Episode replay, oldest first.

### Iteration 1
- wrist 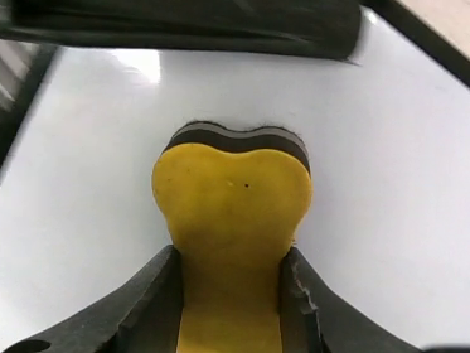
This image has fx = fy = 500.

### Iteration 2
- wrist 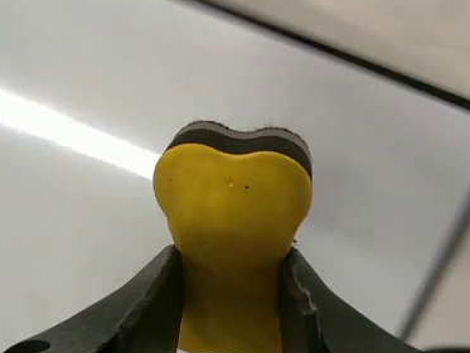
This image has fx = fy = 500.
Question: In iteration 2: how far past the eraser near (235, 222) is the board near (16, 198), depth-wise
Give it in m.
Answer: 0.12 meters.

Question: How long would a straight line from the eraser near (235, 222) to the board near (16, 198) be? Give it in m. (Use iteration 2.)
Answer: 0.16 meters.

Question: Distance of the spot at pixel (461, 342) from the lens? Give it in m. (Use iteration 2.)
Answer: 0.24 meters.

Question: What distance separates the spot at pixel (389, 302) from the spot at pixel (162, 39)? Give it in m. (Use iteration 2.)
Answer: 0.17 meters.

